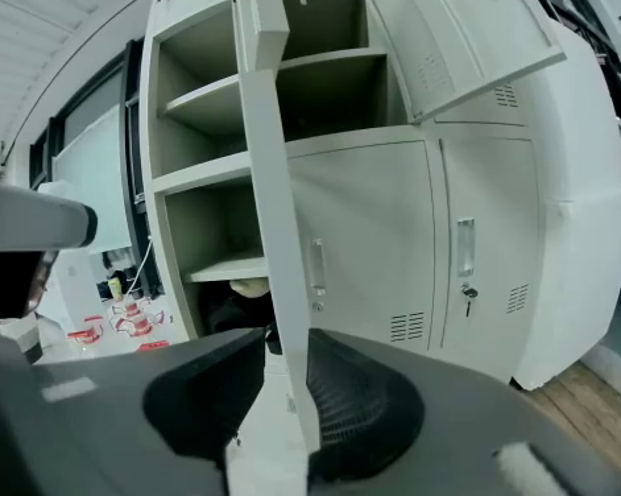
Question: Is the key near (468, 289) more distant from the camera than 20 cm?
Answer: yes

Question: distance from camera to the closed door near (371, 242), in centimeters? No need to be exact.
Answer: around 34 cm

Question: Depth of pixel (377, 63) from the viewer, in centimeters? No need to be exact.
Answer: around 35 cm

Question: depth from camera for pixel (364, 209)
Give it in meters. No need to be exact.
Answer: around 0.33 m

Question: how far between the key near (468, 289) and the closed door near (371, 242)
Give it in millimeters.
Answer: around 232 mm

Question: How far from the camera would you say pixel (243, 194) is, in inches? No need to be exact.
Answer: around 28 in

